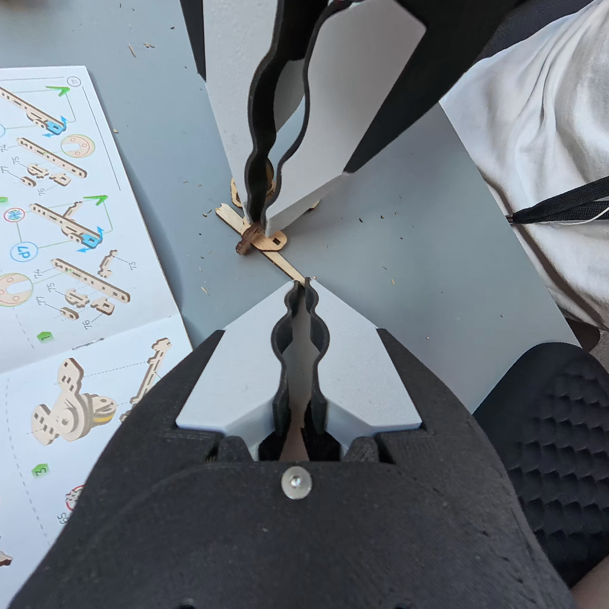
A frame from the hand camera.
If I'm looking through this camera, how far away is the spot at (607, 455)? -> 0.174 m
Report the depth value at the spot at (207, 380). -> 0.076 m
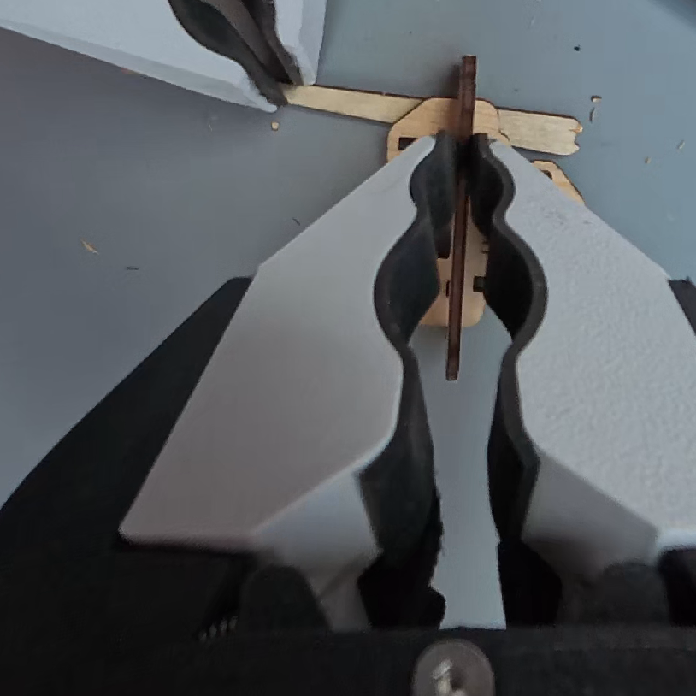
If I'm looking through this camera, how far away is the spot at (386, 514)? -> 0.078 m
Report the depth value at the spot at (531, 151). -> 0.151 m
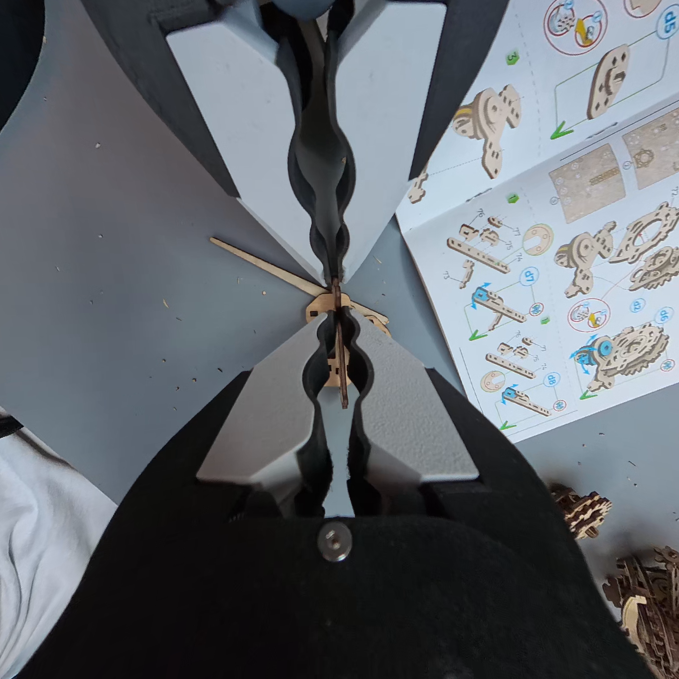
If I'm looking through this camera, how far away is the spot at (149, 177)? -> 0.145 m
Report the depth value at the spot at (130, 50). -> 0.067 m
